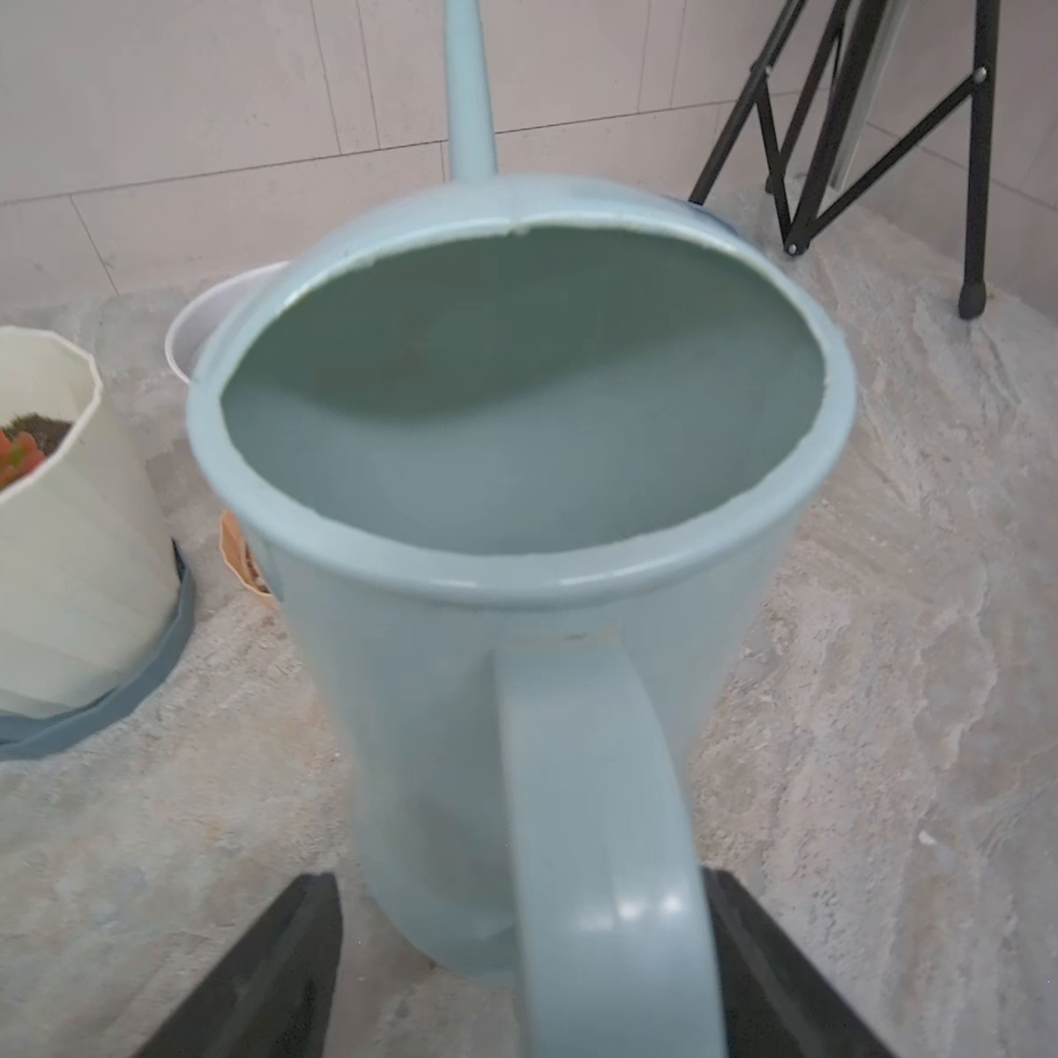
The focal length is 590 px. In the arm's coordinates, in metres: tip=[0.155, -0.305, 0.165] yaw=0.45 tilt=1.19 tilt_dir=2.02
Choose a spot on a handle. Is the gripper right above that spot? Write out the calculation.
Handle: at (607, 901)
Where the gripper would land: (517, 890)
Offset right in the image ~ 0.008 m
Offset up in the image ~ -0.012 m
Image right, in the arm's axes = (cos(yaw), sin(yaw)) = (cos(0.45), sin(0.45)) = (0.900, 0.435)
Image up, in the arm's axes = (-sin(yaw), cos(yaw)) = (-0.435, 0.900)
Move = offset right * image right + offset up * image up = 0.008 * (0.900, 0.435) + (-0.012) * (-0.435, 0.900) = (0.012, -0.007) m
Target = tip + move = (0.155, -0.305) + (0.012, -0.007) = (0.167, -0.312) m
Length of the move = sqrt(0.012**2 + (-0.007)**2) = 0.014 m
Lined up (within 0.02 m)? 0.014 < 0.02, so yes
